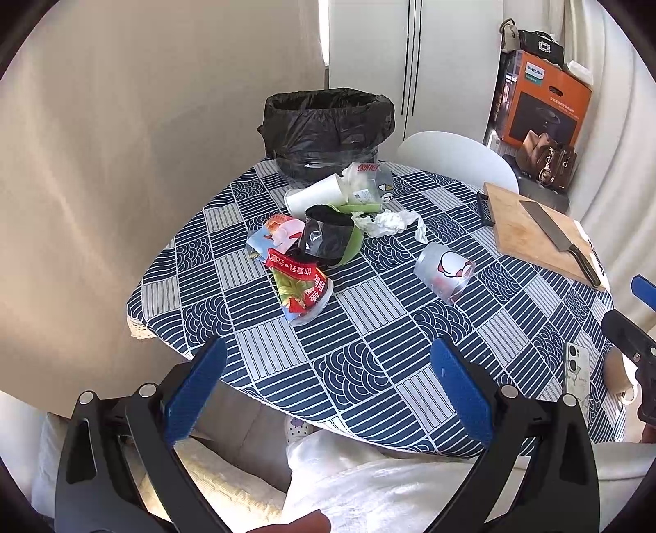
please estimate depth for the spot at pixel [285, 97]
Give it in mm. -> 479
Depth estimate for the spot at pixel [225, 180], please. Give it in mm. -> 784
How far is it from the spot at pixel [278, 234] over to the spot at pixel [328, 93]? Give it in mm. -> 395
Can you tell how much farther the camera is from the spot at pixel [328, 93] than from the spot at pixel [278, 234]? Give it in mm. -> 117
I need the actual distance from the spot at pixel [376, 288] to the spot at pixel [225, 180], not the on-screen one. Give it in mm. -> 681
